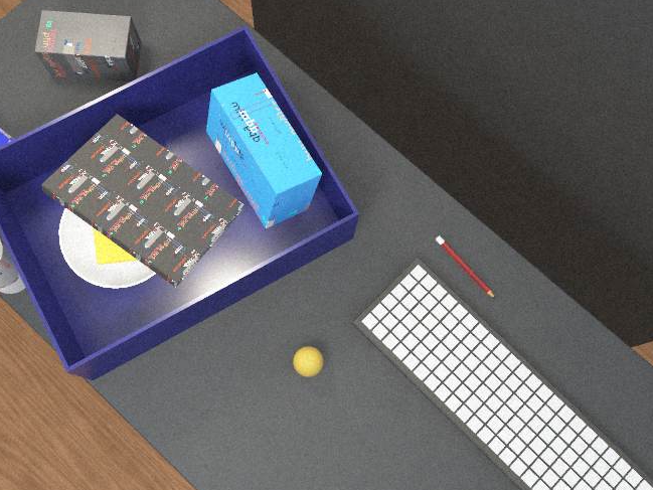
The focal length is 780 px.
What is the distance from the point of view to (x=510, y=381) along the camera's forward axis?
40.60 inches

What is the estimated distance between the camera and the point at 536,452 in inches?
39.75

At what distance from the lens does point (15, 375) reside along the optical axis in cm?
176.5

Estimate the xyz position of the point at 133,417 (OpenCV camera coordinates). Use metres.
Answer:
(-0.254, 0.226, 1.021)

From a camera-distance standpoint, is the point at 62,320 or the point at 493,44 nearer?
the point at 62,320

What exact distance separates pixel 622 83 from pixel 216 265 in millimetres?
612

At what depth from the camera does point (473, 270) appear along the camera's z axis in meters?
1.085

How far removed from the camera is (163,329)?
978 millimetres

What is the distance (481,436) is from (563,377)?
0.143 meters

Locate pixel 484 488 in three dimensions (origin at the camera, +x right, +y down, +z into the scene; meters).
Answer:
(0.205, 0.316, 1.013)

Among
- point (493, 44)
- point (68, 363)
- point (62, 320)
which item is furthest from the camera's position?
point (493, 44)

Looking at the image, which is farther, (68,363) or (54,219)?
(54,219)

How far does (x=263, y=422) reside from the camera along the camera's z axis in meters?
1.025

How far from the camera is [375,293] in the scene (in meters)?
1.072

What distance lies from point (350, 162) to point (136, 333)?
1.292 feet

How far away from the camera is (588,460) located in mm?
1009

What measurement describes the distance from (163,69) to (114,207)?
0.200 meters
